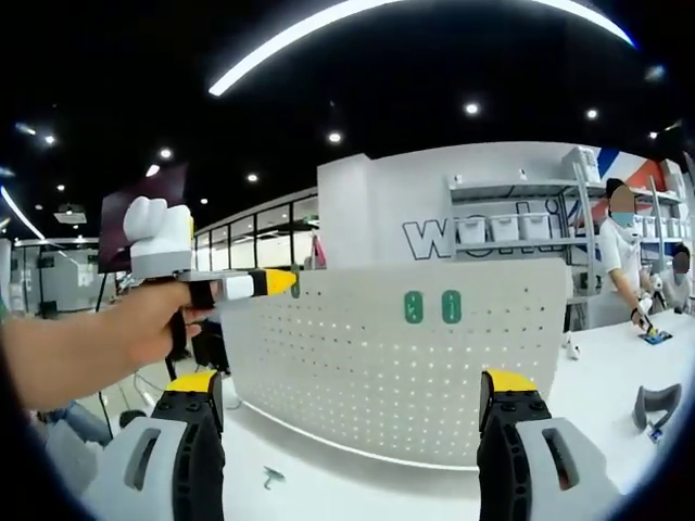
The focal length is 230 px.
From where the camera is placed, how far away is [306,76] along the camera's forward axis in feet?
5.74

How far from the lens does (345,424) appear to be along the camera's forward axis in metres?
0.36

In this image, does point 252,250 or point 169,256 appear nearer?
point 169,256

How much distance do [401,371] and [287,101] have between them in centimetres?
294.2

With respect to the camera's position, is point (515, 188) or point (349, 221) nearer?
point (515, 188)

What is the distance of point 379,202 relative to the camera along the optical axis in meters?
2.85

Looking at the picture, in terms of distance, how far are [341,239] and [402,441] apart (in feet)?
8.56

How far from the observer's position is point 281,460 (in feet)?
1.05

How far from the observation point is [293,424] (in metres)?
0.43

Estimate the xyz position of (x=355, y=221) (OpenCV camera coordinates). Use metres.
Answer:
(0.055, -0.564, 2.735)

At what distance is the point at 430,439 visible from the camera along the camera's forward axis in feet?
0.94

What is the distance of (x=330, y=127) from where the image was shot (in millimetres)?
2756

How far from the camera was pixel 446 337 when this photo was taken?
0.917ft

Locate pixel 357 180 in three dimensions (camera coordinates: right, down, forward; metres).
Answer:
(0.083, -1.091, 2.702)

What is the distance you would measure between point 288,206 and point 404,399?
14.165ft

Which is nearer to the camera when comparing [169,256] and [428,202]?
[169,256]

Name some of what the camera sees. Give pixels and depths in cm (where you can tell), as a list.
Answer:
- white table [326,472]
- pegboard [380,369]: 32.7 cm

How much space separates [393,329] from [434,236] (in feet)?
8.10
